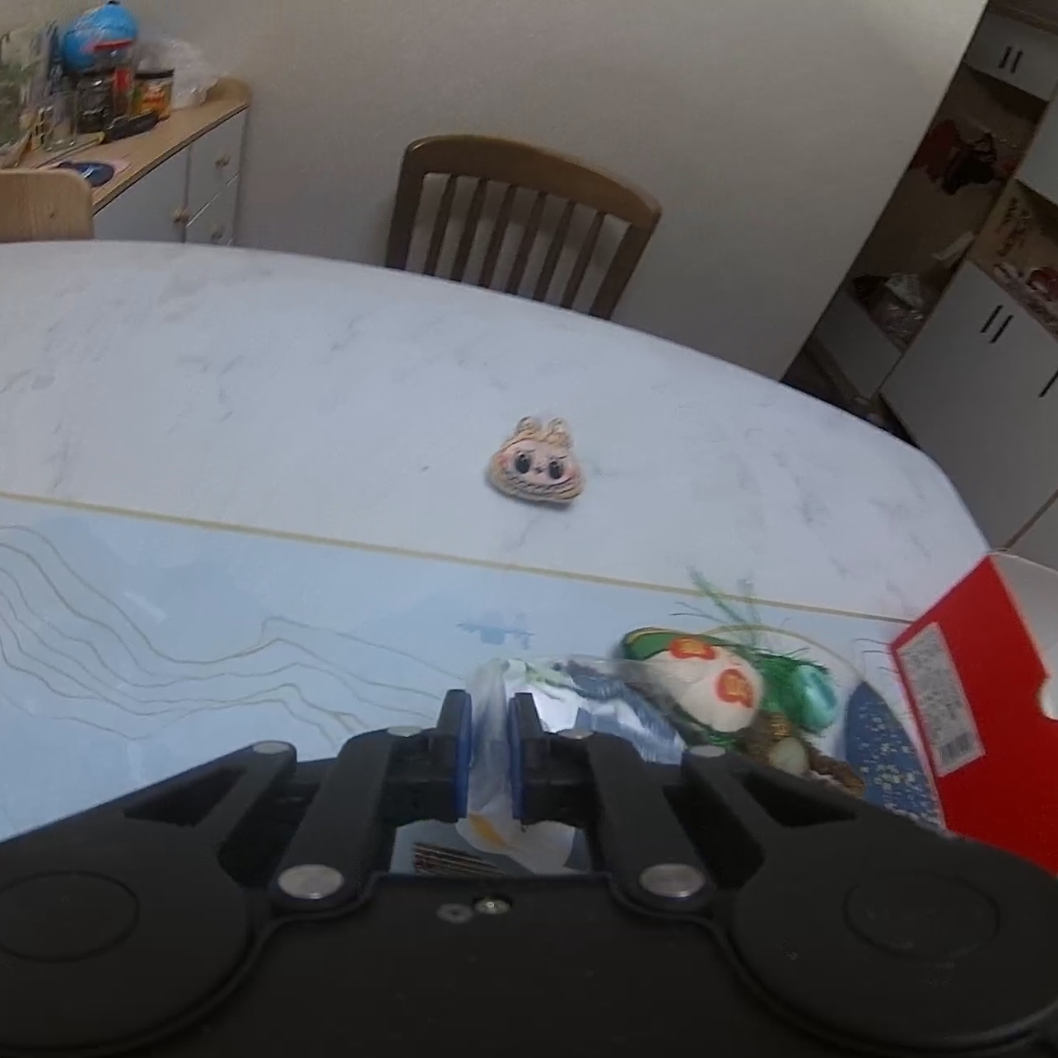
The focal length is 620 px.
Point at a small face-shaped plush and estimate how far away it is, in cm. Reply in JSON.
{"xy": [532, 466], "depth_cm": 34.6}
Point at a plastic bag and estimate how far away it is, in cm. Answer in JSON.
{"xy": [193, 83], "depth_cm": 67.2}
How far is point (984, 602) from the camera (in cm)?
29.8
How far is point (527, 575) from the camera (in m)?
0.327
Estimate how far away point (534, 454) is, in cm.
34.8
